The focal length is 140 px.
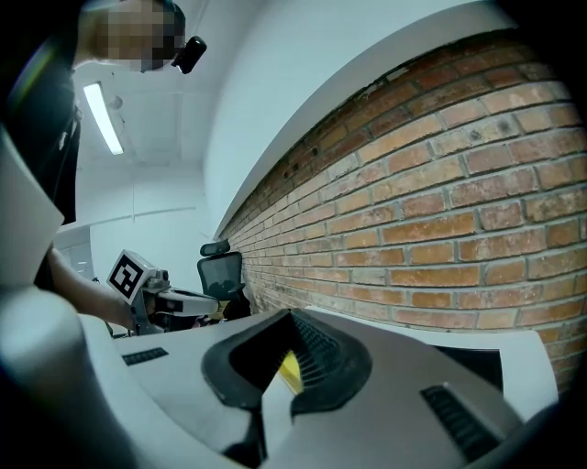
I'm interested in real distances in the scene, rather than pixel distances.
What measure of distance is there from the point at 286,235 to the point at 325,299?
34.7 cm

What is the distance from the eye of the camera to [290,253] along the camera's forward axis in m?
0.69

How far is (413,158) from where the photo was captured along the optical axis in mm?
242

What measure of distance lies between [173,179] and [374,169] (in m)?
3.17

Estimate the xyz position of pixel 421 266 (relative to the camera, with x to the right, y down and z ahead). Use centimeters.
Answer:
(30.9, 7.2, 26.4)

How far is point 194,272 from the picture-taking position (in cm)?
210.0

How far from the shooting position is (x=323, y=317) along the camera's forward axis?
3.69 inches

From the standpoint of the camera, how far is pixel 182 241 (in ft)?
6.71

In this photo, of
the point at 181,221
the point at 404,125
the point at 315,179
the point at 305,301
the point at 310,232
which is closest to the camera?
the point at 404,125

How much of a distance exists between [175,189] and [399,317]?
10.669 ft

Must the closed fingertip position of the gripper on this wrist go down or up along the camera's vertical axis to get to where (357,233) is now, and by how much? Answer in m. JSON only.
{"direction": "up", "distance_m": 0.063}

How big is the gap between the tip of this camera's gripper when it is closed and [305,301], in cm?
60.4

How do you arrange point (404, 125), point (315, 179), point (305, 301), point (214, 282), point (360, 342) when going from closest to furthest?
point (360, 342), point (404, 125), point (315, 179), point (305, 301), point (214, 282)

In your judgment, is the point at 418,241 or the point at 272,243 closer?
the point at 418,241

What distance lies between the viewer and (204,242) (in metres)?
2.27

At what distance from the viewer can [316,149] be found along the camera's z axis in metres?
0.46

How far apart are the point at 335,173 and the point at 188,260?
104.65 inches

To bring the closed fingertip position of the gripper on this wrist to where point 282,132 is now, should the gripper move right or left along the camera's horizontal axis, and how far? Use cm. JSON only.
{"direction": "left", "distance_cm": 3.4}

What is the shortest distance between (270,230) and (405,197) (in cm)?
68.3

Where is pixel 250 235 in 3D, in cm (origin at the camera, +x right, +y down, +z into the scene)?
(-34.9, -0.4, 108.2)

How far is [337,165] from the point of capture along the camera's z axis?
16.20 inches

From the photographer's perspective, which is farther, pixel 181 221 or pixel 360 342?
pixel 181 221

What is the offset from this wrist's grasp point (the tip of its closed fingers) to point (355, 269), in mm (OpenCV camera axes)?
(203, 54, 311)

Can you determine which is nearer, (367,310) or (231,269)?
(367,310)

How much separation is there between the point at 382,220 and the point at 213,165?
1754 mm

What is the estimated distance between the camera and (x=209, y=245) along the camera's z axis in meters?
1.31

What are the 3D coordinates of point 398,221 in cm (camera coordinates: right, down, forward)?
(26.2, -3.8, 30.0)
